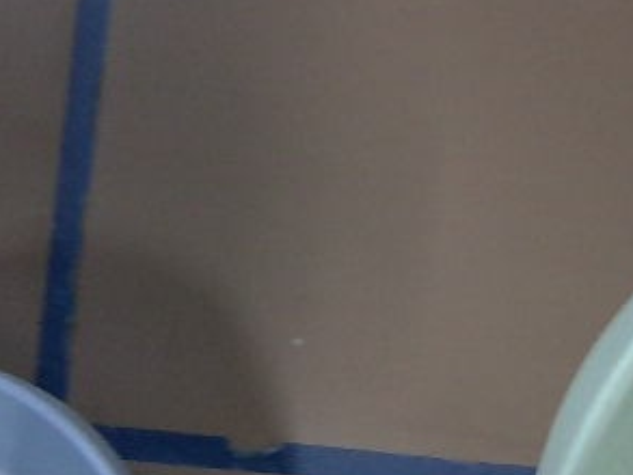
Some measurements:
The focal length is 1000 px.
Prompt: What distance separates pixel 411,372 from the camera? Answer in a sentence.
Response: Pixel 411,372 appears at a camera distance of 307 mm.

Prompt: Please report the distance between the lens and pixel 508,37. Answer in a sentence.
Response: The depth at pixel 508,37 is 304 mm.

Prompt: How far is pixel 424,368 from pixel 411,372? Answer in a sentence.
Response: Between pixel 424,368 and pixel 411,372, the distance is 4 mm.

Prompt: Can you estimate how far pixel 396,173 is from pixel 359,221? Tell me briefly.
Response: Straight-line distance, pixel 359,221 to pixel 396,173: 18 mm.

